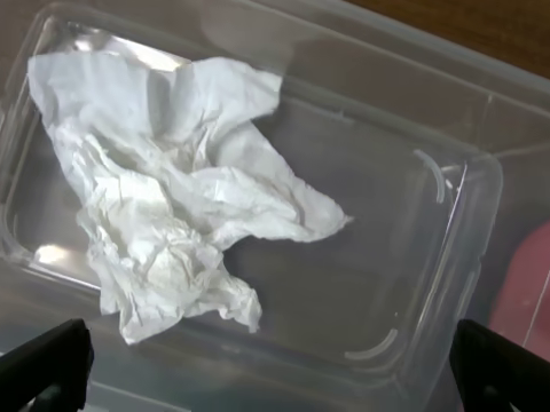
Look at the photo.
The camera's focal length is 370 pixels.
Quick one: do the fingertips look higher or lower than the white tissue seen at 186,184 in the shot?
Lower.
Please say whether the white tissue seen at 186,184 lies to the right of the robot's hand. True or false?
False.
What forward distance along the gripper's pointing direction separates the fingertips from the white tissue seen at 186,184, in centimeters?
13.1cm.
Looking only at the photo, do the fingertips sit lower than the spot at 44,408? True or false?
False.
